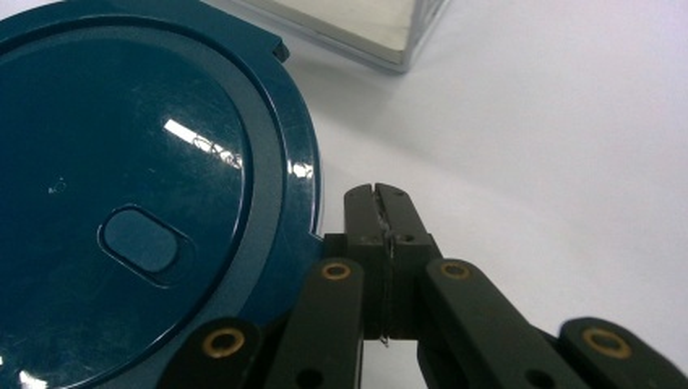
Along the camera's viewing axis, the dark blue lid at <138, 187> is 9.8 centimeters out.
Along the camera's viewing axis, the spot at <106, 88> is 11.5 centimeters out.
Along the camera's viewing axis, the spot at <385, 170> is 17.7 centimeters out.
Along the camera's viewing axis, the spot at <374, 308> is 7.9 centimeters out.
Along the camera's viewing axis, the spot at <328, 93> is 19.2 centimeters out.
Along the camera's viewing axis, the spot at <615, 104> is 18.4 centimeters out.
